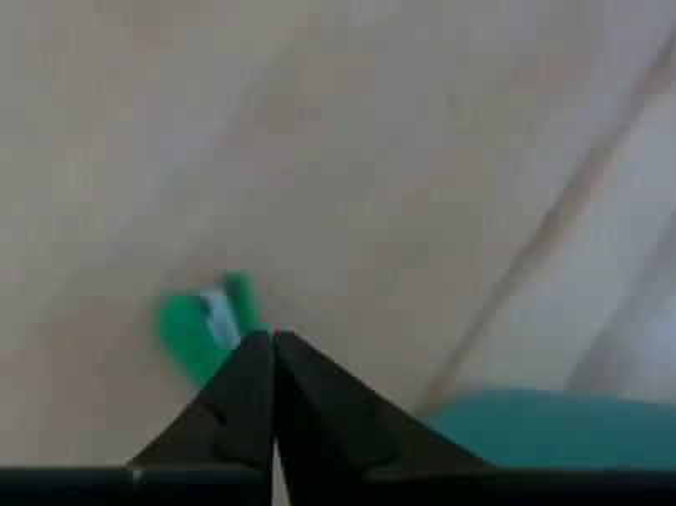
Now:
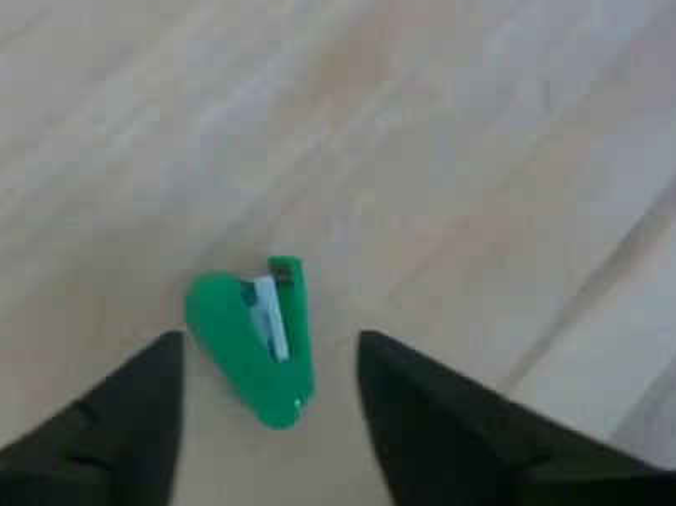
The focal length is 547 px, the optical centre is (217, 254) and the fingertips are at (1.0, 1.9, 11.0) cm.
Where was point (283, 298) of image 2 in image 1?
[235, 308]
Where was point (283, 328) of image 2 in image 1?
[237, 332]
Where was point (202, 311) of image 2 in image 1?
[172, 328]
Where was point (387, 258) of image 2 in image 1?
[326, 258]
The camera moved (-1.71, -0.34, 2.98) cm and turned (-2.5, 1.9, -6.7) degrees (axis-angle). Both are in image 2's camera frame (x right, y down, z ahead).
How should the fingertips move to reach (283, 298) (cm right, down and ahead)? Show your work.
In image 1: (235, 308)
Lens distortion: small
Corrected for the turn = (235, 308) rotated by (2.5, -1.9, 6.7) degrees = (212, 285)
Parallax in x = 212 - 283 = -71 px
Pixels from centre = 212 - 217 = -5 px
Depth = (focal length · move right - pixels from centre · move ahead) / parallax = (547 · (-1.71) - (-5) · 2.98) / (-71) = (-935.37 - (-14.9)) / (-71) = -920.47 / (-71) = 13.0 cm
Right of the camera = (x - centre x) · depth / focal length = (283 - 217) · 13.0 / 547 = 1.6 cm
Down from the camera = (y - centre y) · depth / focal length = (298 - 254) · 13.0 / 547 = 1.0 cm
Offset = (right, down, depth) - fingertips = (1.6, 1.0, 13.0) - (1.0, 1.9, 11.0) = (0.6, -0.9, 2.0) cm
Would closing now pinch that exact spot? no
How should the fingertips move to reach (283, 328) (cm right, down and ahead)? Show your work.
In image 1: (237, 332)
Lens distortion: small
Corrected for the turn = (237, 332) rotated by (2.5, -1.9, 6.7) degrees = (211, 309)
Parallax in x = 211 - 283 = -72 px
Pixels from centre = 211 - 217 = -6 px
Depth = (focal length · move right - pixels from centre · move ahead) / parallax = (547 · (-1.71) - (-6) · 2.98) / (-72) = (-935.37 - (-17.88)) / (-72) = -917.49 / (-72) = 12.7 cm
Right of the camera = (x - centre x) · depth / focal length = (283 - 217) · 12.7 / 547 = 1.5 cm
Down from the camera = (y - centre y) · depth / focal length = (328 - 254) · 12.7 / 547 = 1.7 cm
Offset = (right, down, depth) - fingertips = (1.5, 1.7, 12.7) - (1.0, 1.9, 11.0) = (0.5, -0.2, 1.7) cm
Would closing now pinch that exact spot? no
